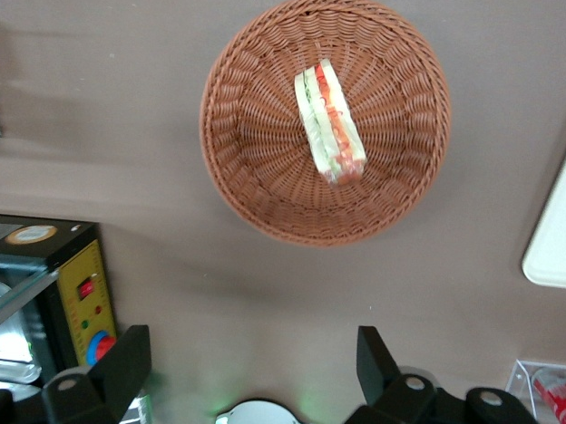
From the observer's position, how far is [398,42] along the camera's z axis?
381 mm

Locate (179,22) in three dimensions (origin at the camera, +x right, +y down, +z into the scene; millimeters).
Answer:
(-128, -235, 437)

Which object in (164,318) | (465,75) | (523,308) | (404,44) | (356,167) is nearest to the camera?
(356,167)

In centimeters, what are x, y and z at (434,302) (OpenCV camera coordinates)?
(23.9, 14.2, 54.9)

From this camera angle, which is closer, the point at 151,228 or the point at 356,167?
the point at 356,167

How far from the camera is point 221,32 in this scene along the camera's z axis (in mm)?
436

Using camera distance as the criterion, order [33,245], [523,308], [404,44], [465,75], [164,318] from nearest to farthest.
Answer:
[404,44], [465,75], [33,245], [523,308], [164,318]

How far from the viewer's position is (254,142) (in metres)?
0.47

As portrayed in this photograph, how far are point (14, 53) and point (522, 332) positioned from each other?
0.84m

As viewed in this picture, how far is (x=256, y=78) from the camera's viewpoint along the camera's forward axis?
0.44m

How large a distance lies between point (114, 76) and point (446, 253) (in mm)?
527

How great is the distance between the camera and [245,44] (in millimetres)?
388

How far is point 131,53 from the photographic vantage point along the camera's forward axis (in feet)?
1.50

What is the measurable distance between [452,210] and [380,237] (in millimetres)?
105

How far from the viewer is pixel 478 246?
19.95 inches

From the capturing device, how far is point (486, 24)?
1.325 feet

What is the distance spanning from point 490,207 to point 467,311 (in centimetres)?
17.6

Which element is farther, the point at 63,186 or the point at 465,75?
the point at 63,186

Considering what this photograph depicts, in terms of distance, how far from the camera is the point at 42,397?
10.0 centimetres

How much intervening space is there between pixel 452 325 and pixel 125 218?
1.801ft

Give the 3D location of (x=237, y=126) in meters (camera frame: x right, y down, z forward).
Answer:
(-0.061, -0.114, 0.471)

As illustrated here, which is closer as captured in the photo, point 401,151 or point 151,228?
point 401,151

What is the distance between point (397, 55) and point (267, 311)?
0.42 metres
